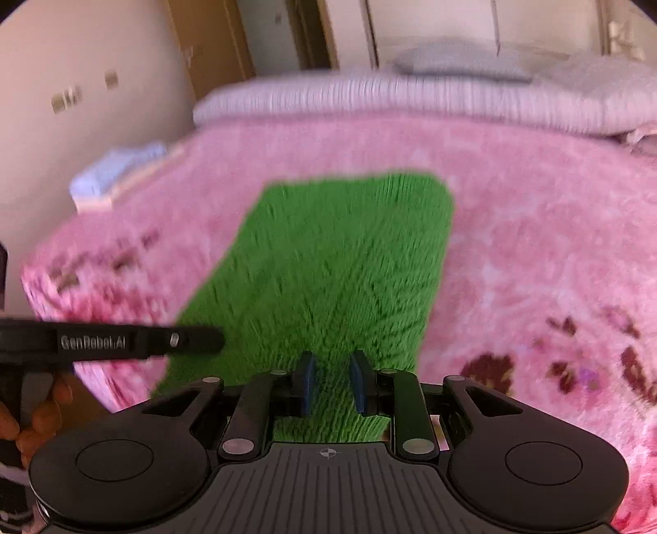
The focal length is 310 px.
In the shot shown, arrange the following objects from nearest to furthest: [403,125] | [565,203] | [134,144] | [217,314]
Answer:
1. [217,314]
2. [565,203]
3. [403,125]
4. [134,144]

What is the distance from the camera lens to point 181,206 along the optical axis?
1.636 feet

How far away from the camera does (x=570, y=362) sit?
0.16 m

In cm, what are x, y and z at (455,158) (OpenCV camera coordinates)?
(22.1, -22.1, 46.6)

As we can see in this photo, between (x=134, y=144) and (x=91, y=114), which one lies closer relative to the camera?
(x=91, y=114)

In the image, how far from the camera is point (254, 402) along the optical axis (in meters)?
0.08

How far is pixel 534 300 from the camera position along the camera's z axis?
211mm

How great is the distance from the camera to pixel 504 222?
0.30 m

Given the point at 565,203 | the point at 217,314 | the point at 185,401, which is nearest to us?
the point at 185,401

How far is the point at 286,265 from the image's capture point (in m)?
0.25

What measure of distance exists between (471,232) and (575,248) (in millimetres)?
125

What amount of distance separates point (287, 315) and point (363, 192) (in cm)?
15.7

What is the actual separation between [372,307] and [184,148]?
89.2 cm

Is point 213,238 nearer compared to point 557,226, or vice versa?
point 557,226

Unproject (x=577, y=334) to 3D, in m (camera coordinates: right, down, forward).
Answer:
(0.193, 0.037, 0.177)

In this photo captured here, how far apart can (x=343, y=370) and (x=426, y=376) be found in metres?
0.06

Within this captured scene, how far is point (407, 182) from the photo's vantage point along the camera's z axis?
283 mm

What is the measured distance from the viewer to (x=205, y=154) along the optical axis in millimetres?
726

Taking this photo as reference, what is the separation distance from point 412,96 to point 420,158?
31.6cm

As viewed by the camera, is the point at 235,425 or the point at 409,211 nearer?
the point at 235,425

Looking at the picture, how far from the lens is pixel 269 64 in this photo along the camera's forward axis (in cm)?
185.6

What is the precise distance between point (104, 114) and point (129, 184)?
3.604 ft

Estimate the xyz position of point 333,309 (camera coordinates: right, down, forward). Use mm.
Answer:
(4, 16, 212)
